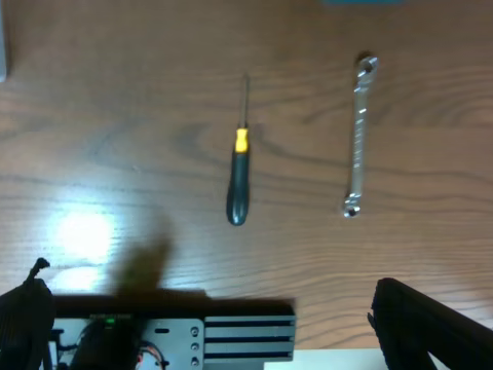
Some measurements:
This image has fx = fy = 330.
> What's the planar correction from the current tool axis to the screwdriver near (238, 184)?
Right: 0.028 m, down: 0.071 m.
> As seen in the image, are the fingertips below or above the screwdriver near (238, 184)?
Below.
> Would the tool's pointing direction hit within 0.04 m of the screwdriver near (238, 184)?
No.
